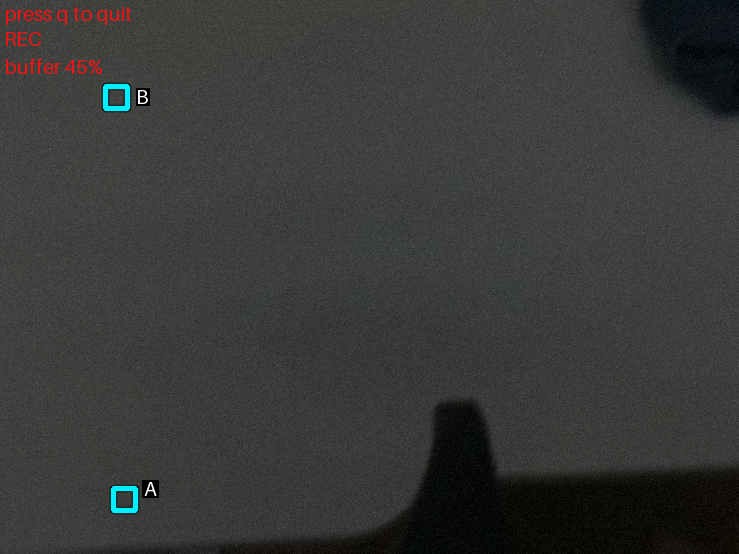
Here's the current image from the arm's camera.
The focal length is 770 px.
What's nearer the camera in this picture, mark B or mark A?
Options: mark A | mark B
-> mark A
